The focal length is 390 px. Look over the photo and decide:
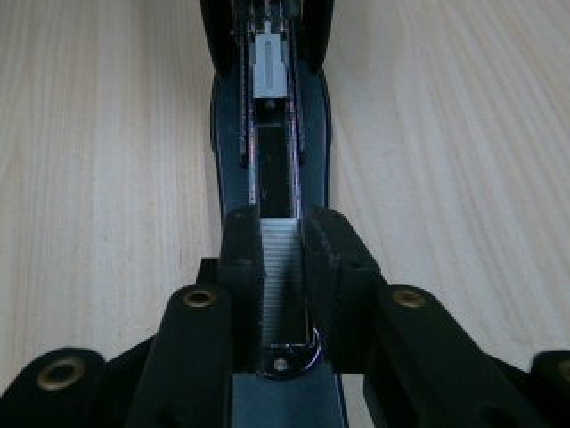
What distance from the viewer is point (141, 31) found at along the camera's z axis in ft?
0.659

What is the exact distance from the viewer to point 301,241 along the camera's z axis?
0.363 ft

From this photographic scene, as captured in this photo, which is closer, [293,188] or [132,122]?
[293,188]

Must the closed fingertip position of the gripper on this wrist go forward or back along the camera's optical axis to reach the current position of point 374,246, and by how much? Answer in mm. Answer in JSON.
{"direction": "forward", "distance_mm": 51}

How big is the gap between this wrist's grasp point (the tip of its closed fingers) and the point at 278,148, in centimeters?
3.1

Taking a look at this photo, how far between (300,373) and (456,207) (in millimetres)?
104

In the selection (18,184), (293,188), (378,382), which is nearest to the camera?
(378,382)

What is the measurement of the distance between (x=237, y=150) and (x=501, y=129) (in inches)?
4.77

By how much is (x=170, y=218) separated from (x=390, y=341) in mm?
122

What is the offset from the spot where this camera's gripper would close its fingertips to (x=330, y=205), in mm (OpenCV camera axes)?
(21, -10, 57)

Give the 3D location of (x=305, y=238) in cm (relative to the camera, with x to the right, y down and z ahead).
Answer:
(0.5, 0.6, 10.5)

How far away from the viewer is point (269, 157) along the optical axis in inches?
4.98

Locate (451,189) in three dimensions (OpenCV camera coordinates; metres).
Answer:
(0.071, -0.010, 0.174)

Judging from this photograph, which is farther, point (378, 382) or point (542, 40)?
point (542, 40)

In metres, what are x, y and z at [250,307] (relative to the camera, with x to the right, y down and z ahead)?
(-0.007, 0.018, 0.076)

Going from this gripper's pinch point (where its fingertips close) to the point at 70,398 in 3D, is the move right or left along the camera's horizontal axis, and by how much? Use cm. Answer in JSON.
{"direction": "left", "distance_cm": 2.7}

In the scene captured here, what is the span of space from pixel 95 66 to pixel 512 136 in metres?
0.205

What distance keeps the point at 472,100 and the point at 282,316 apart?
0.146m

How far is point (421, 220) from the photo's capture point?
0.554ft

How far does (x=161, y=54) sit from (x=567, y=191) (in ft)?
0.652

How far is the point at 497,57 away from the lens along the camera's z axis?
19.9 cm

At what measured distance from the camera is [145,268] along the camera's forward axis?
0.158m

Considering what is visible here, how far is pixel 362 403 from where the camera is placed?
0.131m

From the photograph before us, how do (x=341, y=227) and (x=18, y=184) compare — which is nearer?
(x=341, y=227)

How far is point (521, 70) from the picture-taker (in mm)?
196

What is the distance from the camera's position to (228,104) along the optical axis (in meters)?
0.166

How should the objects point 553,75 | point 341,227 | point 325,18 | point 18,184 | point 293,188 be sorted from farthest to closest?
point 553,75 > point 18,184 > point 325,18 > point 293,188 > point 341,227
